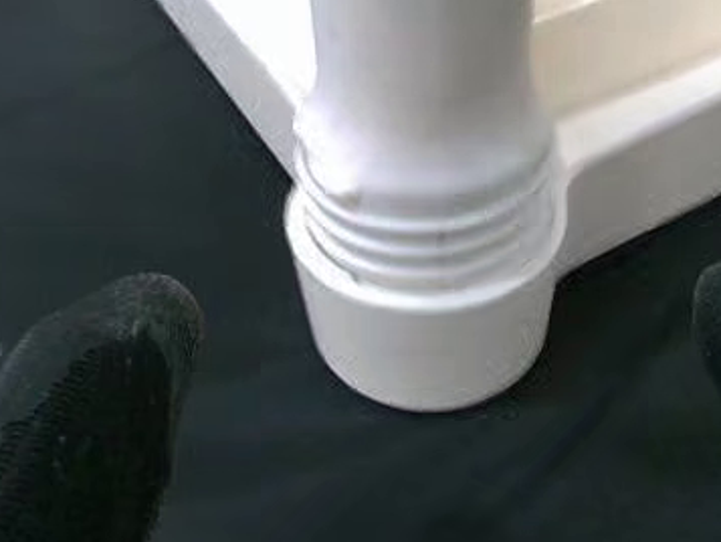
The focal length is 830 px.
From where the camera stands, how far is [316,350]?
188mm

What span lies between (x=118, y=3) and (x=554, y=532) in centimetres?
24.9

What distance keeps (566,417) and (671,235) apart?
58 millimetres

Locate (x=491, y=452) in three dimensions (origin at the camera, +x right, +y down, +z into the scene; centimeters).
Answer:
(2.6, 3.6, 17.0)

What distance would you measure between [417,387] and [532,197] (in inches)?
1.93

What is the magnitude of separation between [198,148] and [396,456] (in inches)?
4.61

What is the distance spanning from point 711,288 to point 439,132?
0.05m

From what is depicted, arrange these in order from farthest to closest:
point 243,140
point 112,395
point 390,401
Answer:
point 243,140 > point 390,401 > point 112,395

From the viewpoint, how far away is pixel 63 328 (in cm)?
8.0

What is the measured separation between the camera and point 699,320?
0.10 meters

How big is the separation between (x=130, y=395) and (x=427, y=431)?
10.0 centimetres

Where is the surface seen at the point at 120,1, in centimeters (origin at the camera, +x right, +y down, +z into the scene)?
(-9.2, -10.2, 31.3)

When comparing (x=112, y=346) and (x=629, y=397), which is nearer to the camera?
(x=112, y=346)

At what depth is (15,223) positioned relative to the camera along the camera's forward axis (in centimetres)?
22.4

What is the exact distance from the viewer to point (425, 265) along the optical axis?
145 millimetres

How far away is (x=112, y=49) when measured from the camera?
0.29 m

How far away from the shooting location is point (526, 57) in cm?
12.6

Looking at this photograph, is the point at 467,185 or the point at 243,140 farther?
the point at 243,140

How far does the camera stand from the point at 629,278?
19.6 centimetres

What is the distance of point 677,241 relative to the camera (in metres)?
0.20

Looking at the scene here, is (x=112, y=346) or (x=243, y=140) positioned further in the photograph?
(x=243, y=140)

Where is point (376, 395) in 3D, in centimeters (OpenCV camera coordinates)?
(0.3, 2.6, 17.6)

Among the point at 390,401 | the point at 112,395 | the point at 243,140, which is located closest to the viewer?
the point at 112,395
